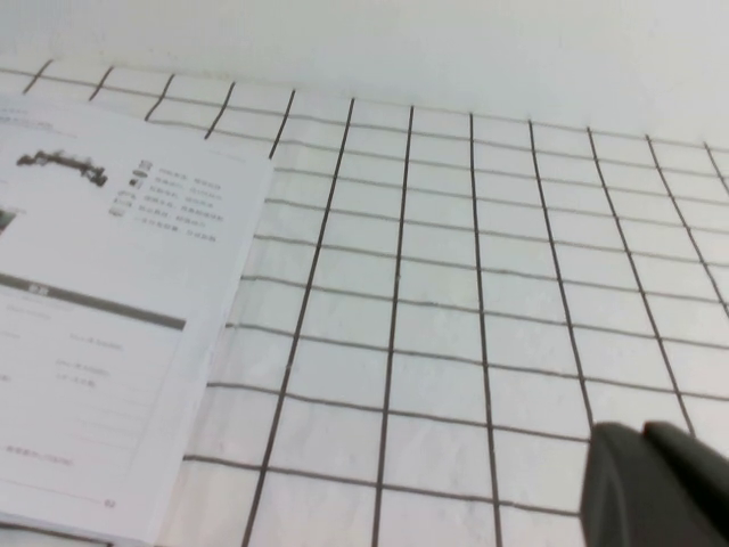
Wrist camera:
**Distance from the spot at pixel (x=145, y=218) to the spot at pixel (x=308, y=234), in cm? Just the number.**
9.3

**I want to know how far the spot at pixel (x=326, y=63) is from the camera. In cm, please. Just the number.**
53.8

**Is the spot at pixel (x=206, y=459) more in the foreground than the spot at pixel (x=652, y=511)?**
no

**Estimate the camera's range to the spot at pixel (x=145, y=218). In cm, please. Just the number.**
38.8

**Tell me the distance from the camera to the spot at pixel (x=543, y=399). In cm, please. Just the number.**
34.2

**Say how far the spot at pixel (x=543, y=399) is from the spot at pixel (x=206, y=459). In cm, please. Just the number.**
16.4

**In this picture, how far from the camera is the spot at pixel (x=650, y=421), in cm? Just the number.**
34.1

